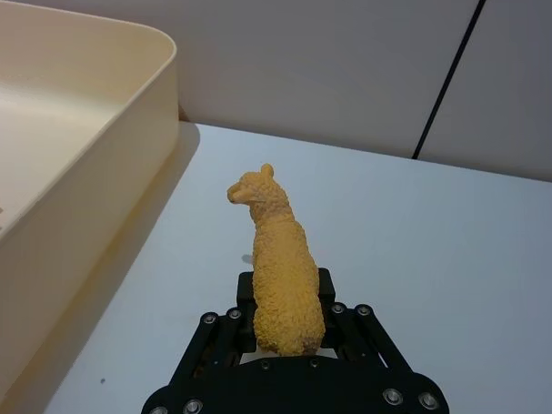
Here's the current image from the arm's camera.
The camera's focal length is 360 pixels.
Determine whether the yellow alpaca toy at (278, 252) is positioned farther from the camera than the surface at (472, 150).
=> no
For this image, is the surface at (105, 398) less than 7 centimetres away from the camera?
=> no
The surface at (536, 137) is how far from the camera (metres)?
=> about 0.276 metres
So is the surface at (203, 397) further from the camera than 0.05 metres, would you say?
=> yes
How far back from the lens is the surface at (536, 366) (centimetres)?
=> about 19.2 centimetres
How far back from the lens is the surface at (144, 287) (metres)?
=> about 0.206 metres
